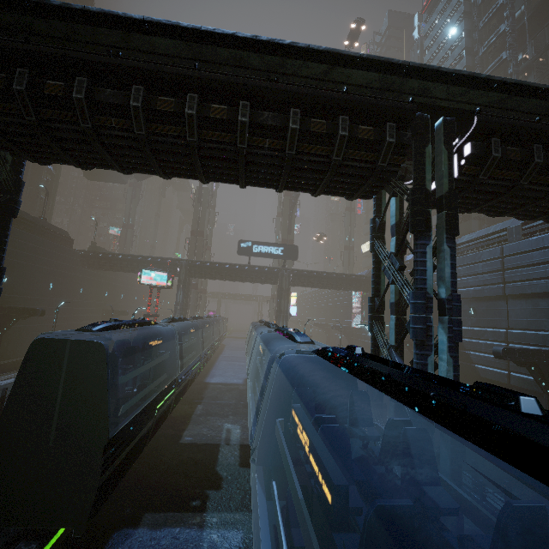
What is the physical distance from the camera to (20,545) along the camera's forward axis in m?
6.85

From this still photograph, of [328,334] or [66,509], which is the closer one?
[66,509]

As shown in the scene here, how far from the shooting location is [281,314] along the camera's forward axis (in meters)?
36.8

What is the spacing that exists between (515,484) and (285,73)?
16502 millimetres

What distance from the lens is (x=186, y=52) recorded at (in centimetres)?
689

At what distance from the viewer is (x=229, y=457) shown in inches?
517

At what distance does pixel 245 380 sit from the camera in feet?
93.8

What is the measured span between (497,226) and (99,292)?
4760 cm

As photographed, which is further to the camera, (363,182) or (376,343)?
(376,343)

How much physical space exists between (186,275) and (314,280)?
17.1 metres

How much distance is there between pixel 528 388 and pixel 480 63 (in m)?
43.6

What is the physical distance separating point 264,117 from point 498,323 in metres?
22.1

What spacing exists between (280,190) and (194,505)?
37.8 feet

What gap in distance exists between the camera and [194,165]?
8.48m

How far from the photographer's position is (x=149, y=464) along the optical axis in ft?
39.7

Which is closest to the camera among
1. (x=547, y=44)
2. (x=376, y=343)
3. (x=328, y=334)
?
(x=376, y=343)

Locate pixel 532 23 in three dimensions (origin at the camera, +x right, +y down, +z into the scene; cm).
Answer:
(3149, -3065, 3353)

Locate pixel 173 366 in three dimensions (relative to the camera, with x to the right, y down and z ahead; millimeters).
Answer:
(-5559, 5086, 15141)

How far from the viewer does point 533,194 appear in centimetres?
876

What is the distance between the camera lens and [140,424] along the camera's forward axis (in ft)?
32.5

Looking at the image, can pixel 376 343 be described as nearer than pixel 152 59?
No

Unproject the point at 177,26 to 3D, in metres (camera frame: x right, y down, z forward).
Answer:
(-2.20, -5.65, 6.25)

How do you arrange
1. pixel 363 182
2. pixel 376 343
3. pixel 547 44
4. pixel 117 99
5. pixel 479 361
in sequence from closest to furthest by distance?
1. pixel 117 99
2. pixel 363 182
3. pixel 376 343
4. pixel 479 361
5. pixel 547 44
